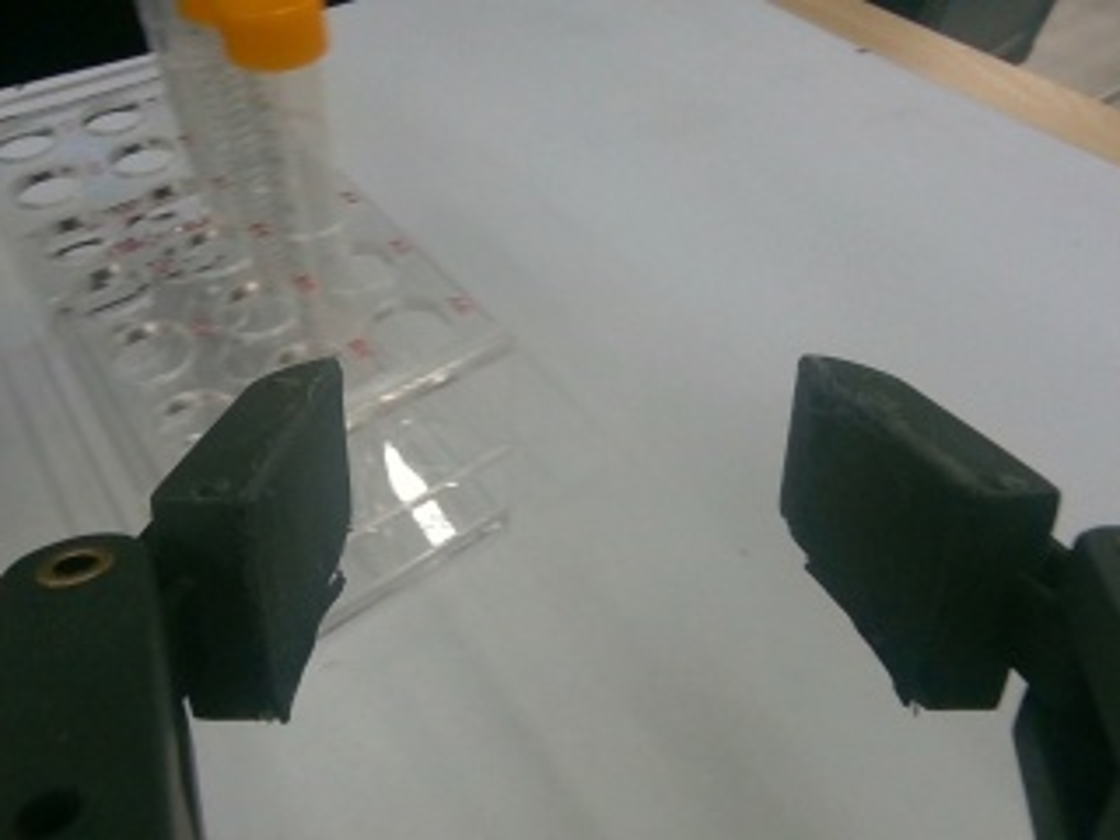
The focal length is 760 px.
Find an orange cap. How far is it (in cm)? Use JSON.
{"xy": [285, 47], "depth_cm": 14.4}
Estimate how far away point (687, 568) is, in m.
0.204
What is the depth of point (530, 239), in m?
0.290
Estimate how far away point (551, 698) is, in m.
0.181
